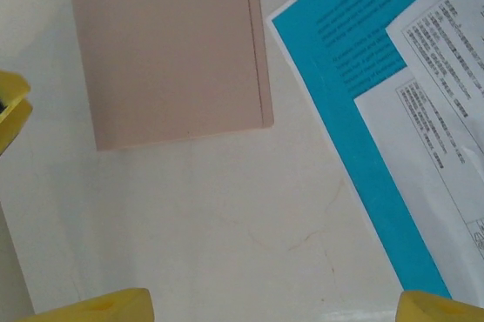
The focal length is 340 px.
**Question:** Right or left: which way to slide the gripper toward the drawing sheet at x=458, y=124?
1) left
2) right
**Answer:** 2)

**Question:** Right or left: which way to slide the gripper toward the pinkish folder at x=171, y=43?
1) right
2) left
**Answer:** 2)

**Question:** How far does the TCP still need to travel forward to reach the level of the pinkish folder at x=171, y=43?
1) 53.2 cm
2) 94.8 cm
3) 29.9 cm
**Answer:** 3)

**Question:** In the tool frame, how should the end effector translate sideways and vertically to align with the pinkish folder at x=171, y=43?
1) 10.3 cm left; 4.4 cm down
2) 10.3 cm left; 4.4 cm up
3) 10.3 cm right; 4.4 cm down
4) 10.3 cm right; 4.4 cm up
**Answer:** 2)

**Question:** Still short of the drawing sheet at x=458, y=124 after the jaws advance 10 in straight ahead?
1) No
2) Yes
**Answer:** 1)

